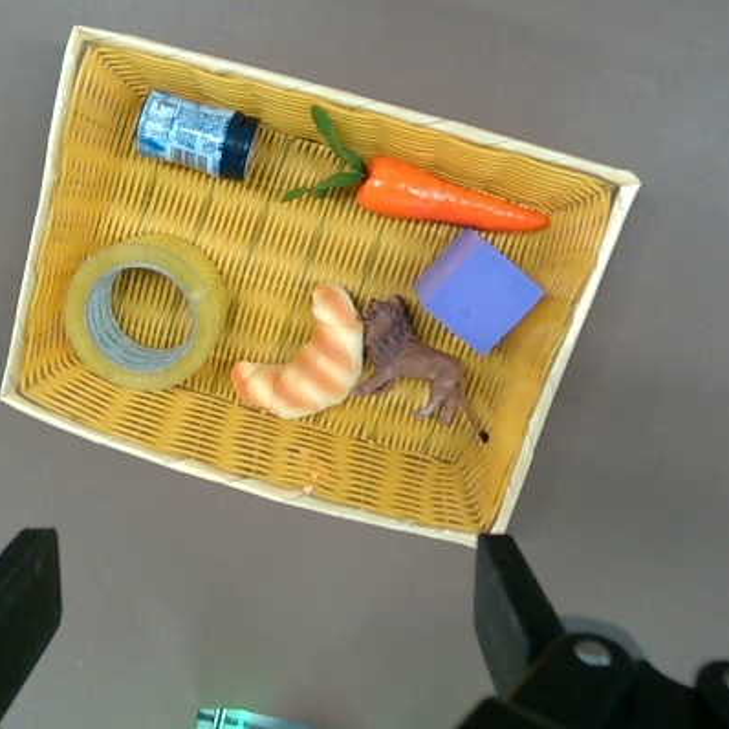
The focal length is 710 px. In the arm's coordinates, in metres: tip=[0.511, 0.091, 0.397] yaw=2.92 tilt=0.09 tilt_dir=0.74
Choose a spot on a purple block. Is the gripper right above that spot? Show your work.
Purple block: pixel (477, 293)
Where the gripper would land: (327, 273)
Offset right in the picture ≈ 0.104 m
Offset up in the picture ≈ -0.004 m
Picture right, in the arm's axes = (cos(yaw), sin(yaw)) = (cos(2.92), sin(2.92)) = (-0.976, 0.220)
Picture up, in the arm's axes = (-sin(yaw), cos(yaw)) = (-0.220, -0.976)
Move = offset right * picture right + offset up * picture up = 0.104 * (-0.976, 0.220) + (-0.004) * (-0.220, -0.976) = (-0.101, 0.027) m
Goal = tip + move = (0.511, 0.091) + (-0.101, 0.027) = (0.410, 0.118) m
Distance to move = sqrt((-0.101)^2 + 0.027^2) = 0.105 m
Lined up (within 0.02 m)? 0.105 >= 0.02, so no
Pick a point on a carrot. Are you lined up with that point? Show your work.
Carrot: pixel (400, 189)
Where the gripper would land: (327, 273)
Offset right in the picture ≈ 0.053 m
Offset up in the picture ≈ 0.065 m
Picture right, in the arm's axes = (cos(yaw), sin(yaw)) = (cos(2.92), sin(2.92)) = (-0.976, 0.220)
Picture up, in the arm's axes = (-sin(yaw), cos(yaw)) = (-0.220, -0.976)
Move = offset right * picture right + offset up * picture up = 0.053 * (-0.976, 0.220) + 0.065 * (-0.220, -0.976) = (-0.066, -0.052) m
Goal = tip + move = (0.511, 0.091) + (-0.066, -0.052) = (0.445, 0.039) m
Distance to move = sqrt((-0.066)^2 + (-0.052)^2) = 0.084 m
Lined up (within 0.02 m)? 0.084 >= 0.02, so no
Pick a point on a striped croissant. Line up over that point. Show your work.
Striped croissant: pixel (299, 389)
Where the gripper would land: (327, 273)
Offset right in the picture ≈ -0.021 m
Offset up in the picture ≈ -0.083 m
Picture right, in the arm's axes = (cos(yaw), sin(yaw)) = (cos(2.92), sin(2.92)) = (-0.976, 0.220)
Picture up, in the arm's axes = (-sin(yaw), cos(yaw)) = (-0.220, -0.976)
Move = offset right * picture right + offset up * picture up = -0.021 * (-0.976, 0.220) + (-0.083) * (-0.220, -0.976) = (0.039, 0.076) m
Goal = tip + move = (0.511, 0.091) + (0.039, 0.076) = (0.550, 0.167) m
Distance to move = sqrt(0.039^2 + 0.076^2) = 0.085 m
Lined up before the move (within 0.02 m)? 0.085 >= 0.02, so no
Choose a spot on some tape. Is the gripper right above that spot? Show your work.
Tape: pixel (127, 363)
Where the gripper would land: (327, 273)
Offset right in the picture ≈ -0.148 m
Offset up in the picture ≈ -0.060 m
Picture right, in the arm's axes = (cos(yaw), sin(yaw)) = (cos(2.92), sin(2.92)) = (-0.976, 0.220)
Picture up, in the arm's axes = (-sin(yaw), cos(yaw)) = (-0.220, -0.976)
Move = offset right * picture right + offset up * picture up = -0.148 * (-0.976, 0.220) + (-0.060) * (-0.220, -0.976) = (0.158, 0.026) m
Goal = tip + move = (0.511, 0.091) + (0.158, 0.026) = (0.669, 0.117) m
Distance to move = sqrt(0.158^2 + 0.026^2) = 0.160 m
Lined up (within 0.02 m)? 0.160 >= 0.02, so no
